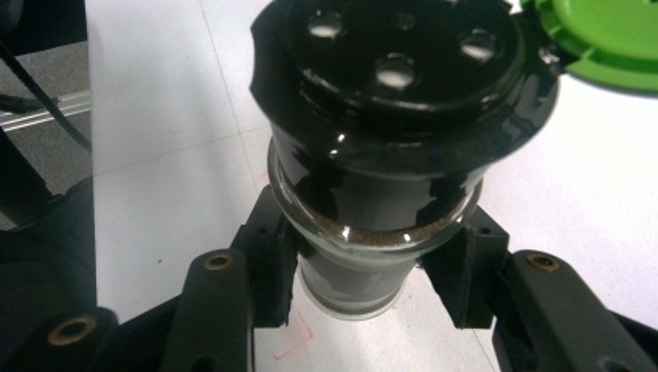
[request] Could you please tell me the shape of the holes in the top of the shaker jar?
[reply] Round
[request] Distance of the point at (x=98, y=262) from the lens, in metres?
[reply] Around 0.209 m.
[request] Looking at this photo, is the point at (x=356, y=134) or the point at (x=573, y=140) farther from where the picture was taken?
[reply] The point at (x=573, y=140).
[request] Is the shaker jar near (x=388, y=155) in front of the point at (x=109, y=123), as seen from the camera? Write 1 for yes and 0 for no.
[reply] 1
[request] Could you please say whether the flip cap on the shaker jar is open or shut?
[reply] Open
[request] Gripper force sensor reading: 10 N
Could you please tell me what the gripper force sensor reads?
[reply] The gripper force sensor reads 10 N.
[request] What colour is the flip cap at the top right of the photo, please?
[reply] The flip cap is bright green.
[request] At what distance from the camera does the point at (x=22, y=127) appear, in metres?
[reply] Around 1.029 m.
